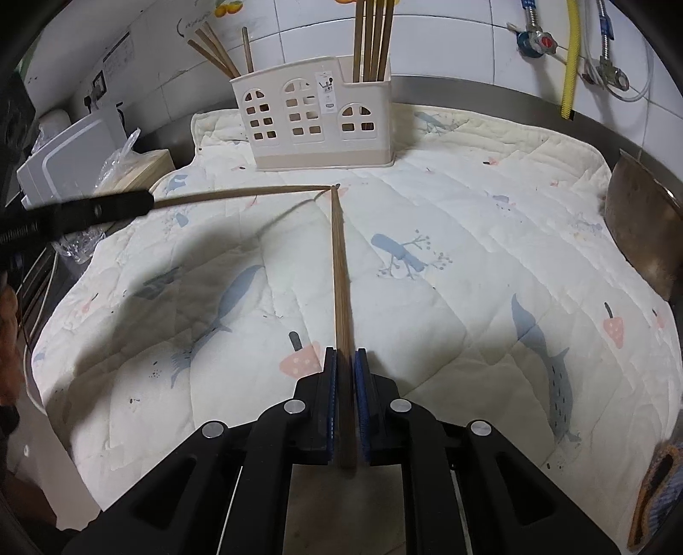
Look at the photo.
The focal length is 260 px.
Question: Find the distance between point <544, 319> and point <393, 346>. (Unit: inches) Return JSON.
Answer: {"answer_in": 3.8}

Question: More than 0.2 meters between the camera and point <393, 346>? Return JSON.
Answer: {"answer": false}

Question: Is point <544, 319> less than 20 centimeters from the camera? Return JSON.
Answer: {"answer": true}

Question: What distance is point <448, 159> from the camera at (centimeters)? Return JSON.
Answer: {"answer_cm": 29.1}

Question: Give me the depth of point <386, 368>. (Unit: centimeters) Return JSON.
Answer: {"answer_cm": 12.3}

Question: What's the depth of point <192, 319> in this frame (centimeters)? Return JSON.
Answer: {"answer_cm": 15.8}

